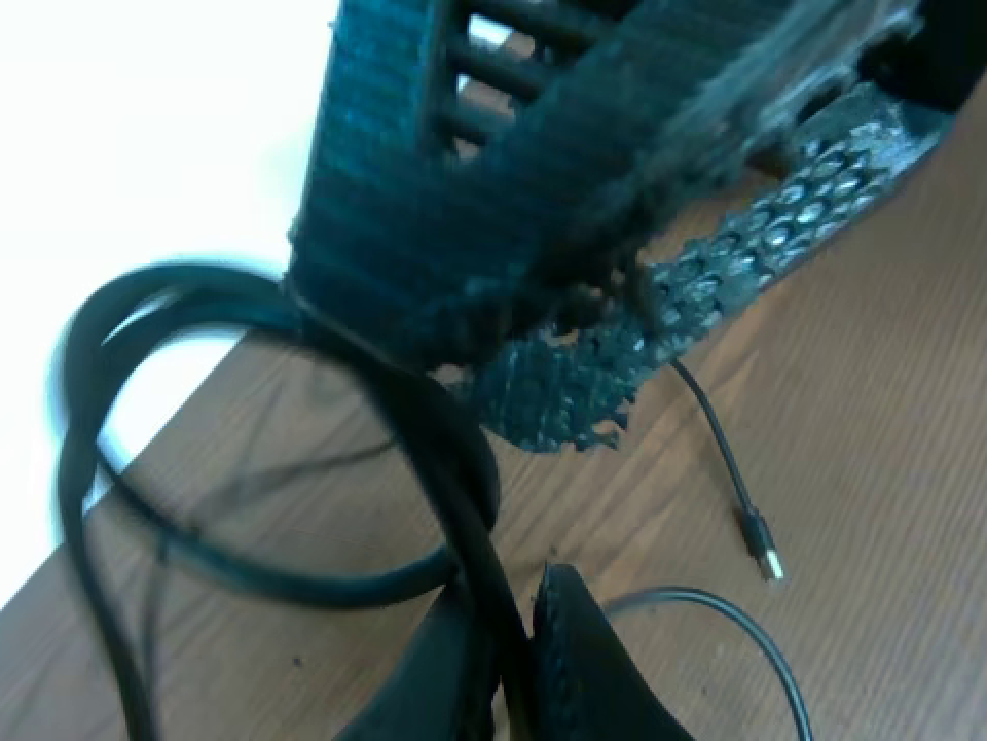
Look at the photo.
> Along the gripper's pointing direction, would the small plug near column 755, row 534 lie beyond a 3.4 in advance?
yes
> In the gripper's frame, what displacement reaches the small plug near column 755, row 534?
12.0 cm right, then 14.9 cm down, then 19.6 cm forward
